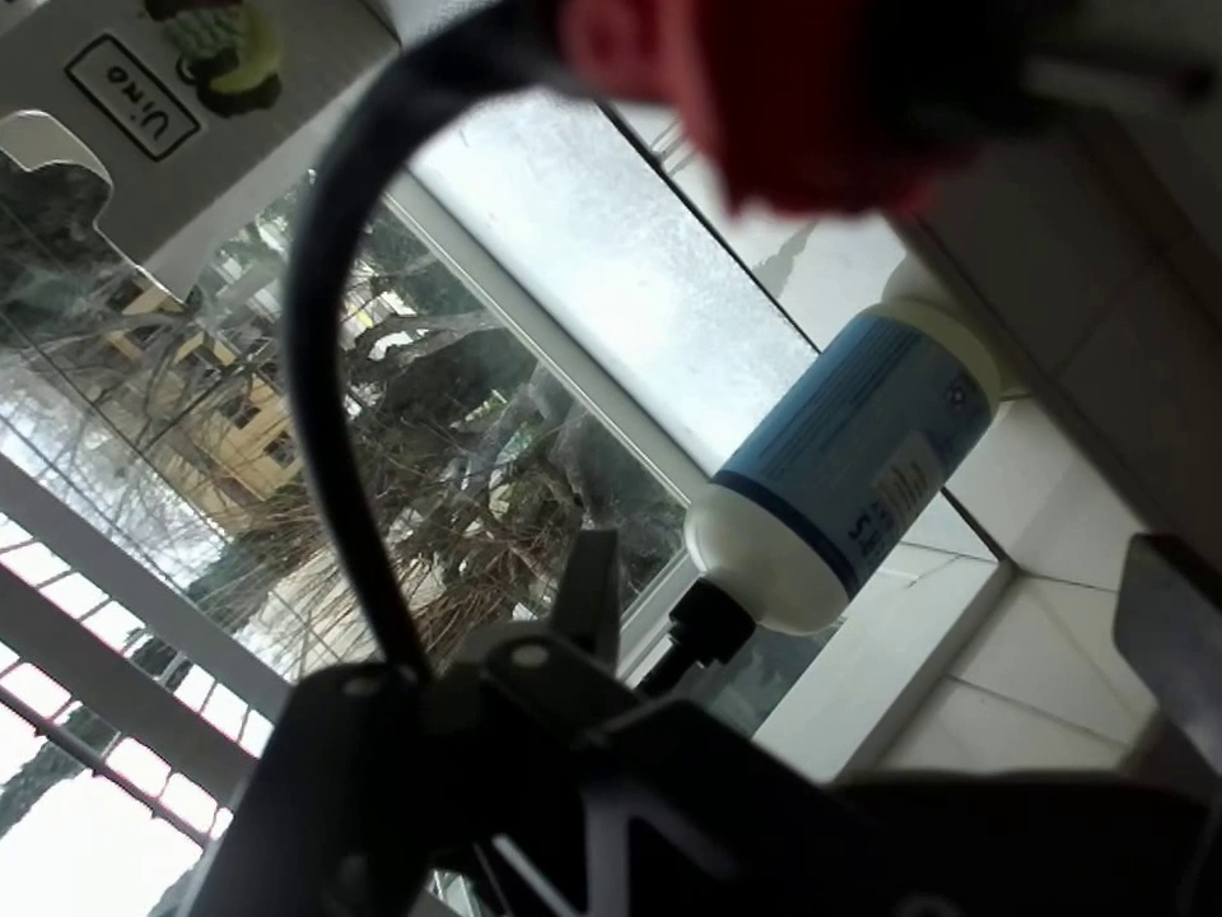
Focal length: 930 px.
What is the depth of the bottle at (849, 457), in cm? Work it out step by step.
True span ≈ 12.8 cm
Opposite edges: (733, 599), (959, 323)
Span in the image = √((959 − 733)² + (599 − 323)²) = 357 px
Depth = focal length × true span / span in the image = 930 × 12.8 / 357 = 33.3 cm
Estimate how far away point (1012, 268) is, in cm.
33.9
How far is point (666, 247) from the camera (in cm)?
46.3
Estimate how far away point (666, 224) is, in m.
0.442
